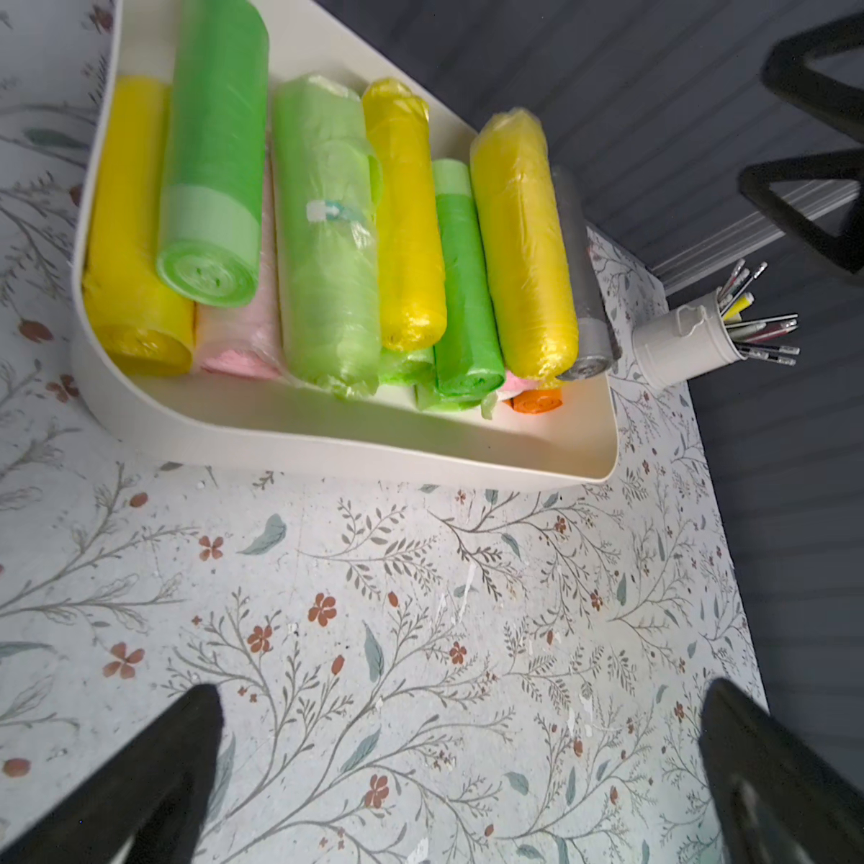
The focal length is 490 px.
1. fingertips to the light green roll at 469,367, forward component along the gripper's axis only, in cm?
21.8
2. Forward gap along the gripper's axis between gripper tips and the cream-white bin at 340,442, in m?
0.128
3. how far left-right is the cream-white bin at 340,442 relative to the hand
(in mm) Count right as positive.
-52
